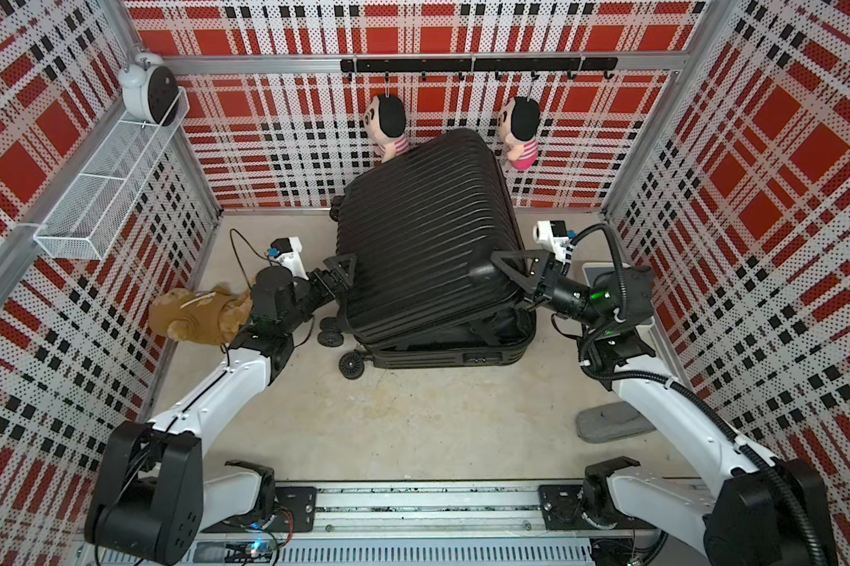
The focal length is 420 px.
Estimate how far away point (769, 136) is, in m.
0.747
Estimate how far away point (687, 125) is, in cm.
95.6
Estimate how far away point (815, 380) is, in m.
0.671
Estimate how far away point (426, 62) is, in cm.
89.0
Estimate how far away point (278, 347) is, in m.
0.630
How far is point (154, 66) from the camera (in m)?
0.814
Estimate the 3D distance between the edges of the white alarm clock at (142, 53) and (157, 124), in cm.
13.2
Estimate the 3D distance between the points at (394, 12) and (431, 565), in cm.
102.6
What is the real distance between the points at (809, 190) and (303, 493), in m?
1.002
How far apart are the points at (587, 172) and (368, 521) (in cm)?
102.4
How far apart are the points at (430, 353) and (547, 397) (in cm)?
28.3
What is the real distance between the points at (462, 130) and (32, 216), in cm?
75.0
